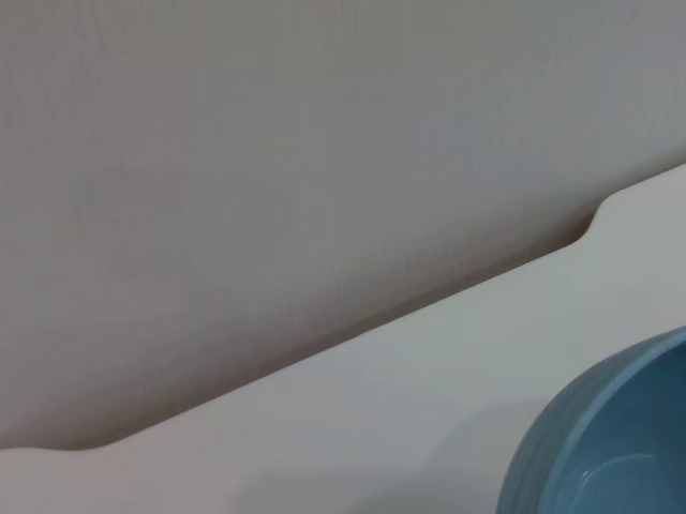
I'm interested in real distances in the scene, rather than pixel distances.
The Euclidean distance from the point at (240, 469) to the point at (546, 320) measures 19.1 centimetres.
The Euclidean distance from the point at (507, 132) to the point at (349, 303) measures 14.1 centimetres.
The Euclidean distance from the point at (241, 16) to the point at (364, 198) measures 13.2 centimetres.
From the viewpoint of this photo, the point at (546, 320) is 38.1 centimetres away.
The point at (240, 469) and the point at (241, 16) differ in depth, and the closer of them is the point at (241, 16).
